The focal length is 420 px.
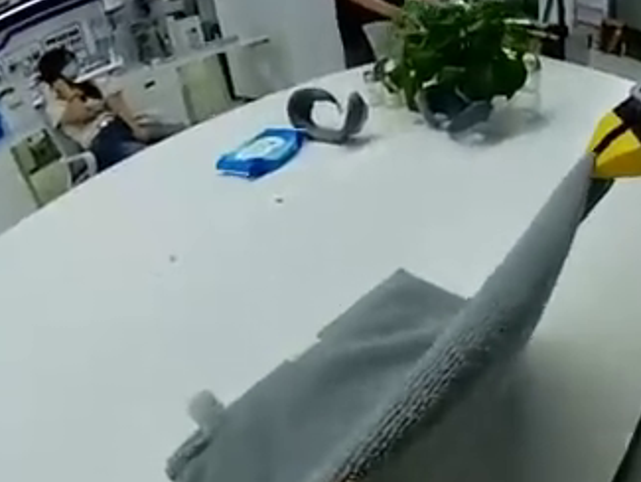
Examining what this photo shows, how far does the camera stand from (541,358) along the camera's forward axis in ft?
1.197

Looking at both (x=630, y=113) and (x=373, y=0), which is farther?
(x=373, y=0)

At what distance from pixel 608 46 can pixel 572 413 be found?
772.9cm

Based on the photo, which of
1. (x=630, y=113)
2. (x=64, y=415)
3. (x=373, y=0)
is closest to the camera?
(x=630, y=113)

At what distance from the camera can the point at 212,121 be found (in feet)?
3.808

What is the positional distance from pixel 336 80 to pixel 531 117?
67.3 centimetres

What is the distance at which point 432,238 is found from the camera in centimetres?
54.9

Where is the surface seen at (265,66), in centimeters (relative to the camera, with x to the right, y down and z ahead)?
(-47.8, -154.9, 344.1)

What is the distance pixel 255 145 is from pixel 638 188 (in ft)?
2.516

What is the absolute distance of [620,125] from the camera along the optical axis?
0.767 feet

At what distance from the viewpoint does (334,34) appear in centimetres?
308.4

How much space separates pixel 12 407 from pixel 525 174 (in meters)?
0.869

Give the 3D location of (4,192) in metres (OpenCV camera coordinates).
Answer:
(-1.948, -0.396, 2.056)

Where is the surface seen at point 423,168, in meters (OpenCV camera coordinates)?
(0.180, -0.131, 0.724)

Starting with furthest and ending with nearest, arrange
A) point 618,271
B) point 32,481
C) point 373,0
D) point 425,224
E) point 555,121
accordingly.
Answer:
point 373,0 → point 555,121 → point 425,224 → point 618,271 → point 32,481

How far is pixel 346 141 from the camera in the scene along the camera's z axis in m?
0.870

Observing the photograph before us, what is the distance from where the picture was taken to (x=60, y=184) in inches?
120.70

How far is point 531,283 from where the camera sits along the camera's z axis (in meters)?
0.144

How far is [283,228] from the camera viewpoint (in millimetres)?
618

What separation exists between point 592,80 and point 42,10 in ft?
19.875

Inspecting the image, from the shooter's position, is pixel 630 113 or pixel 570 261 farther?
pixel 570 261

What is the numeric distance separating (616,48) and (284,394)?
792.3 centimetres
